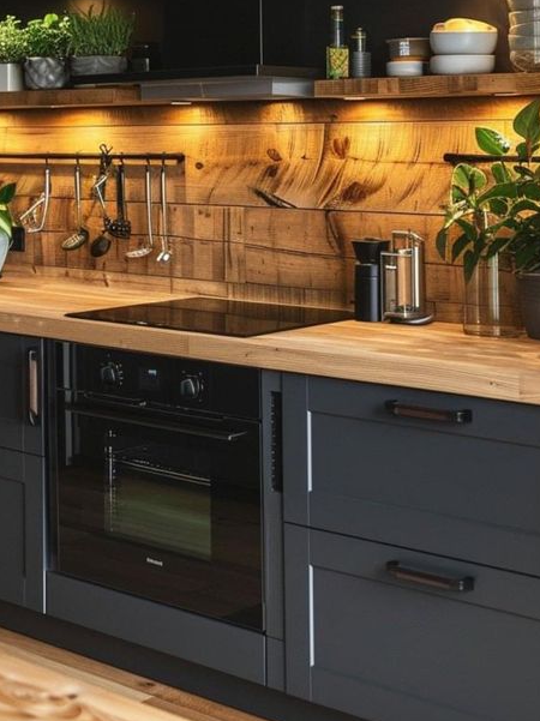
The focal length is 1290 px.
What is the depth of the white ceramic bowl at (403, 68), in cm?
336.1
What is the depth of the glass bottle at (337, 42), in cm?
349.6
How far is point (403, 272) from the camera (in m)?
3.342
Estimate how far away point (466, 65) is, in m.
3.244
